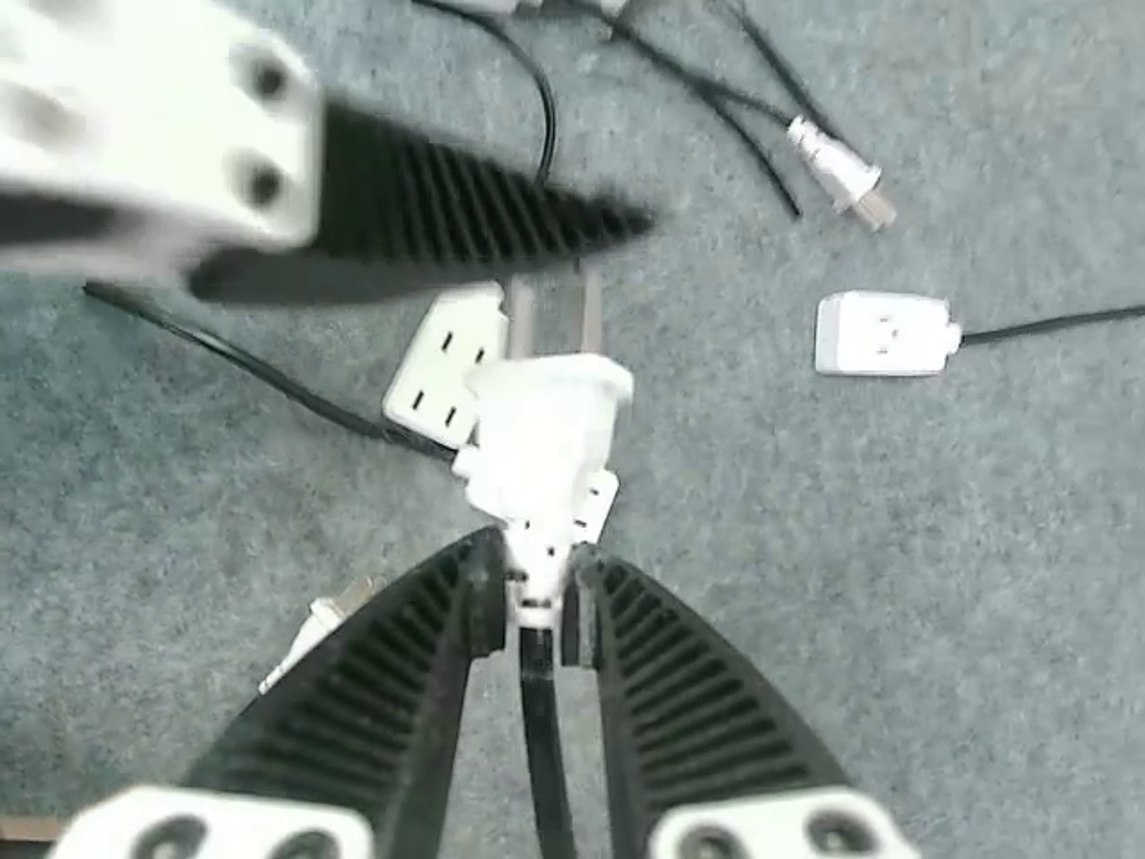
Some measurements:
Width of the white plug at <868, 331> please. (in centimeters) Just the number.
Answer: 3.1
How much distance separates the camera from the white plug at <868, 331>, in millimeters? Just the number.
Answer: 310
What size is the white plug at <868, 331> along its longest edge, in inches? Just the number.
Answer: 2.3
